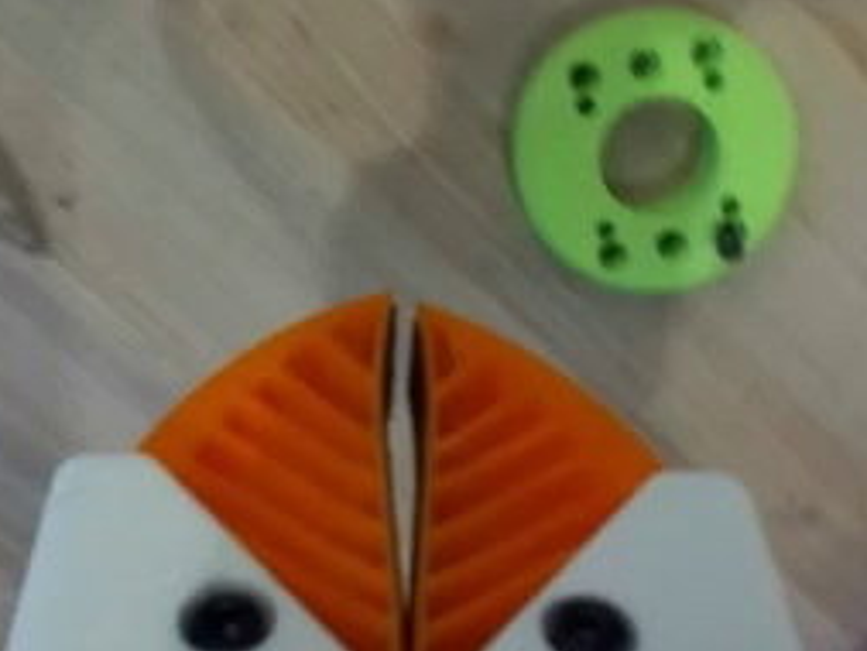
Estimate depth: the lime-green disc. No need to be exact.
I'd estimate 404 mm.

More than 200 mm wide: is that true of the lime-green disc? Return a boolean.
False

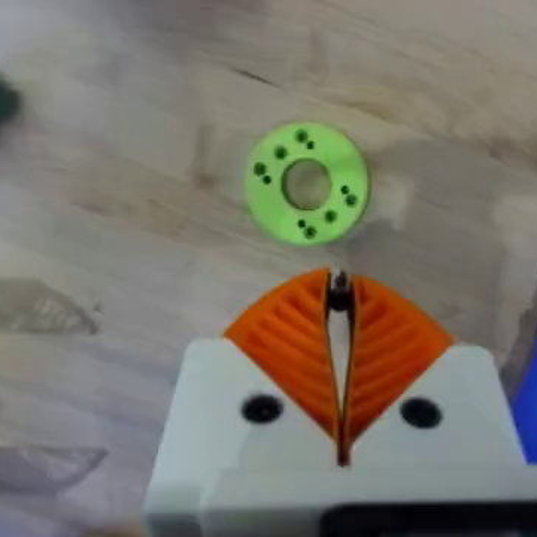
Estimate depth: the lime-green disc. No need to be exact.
I'd estimate 389 mm.

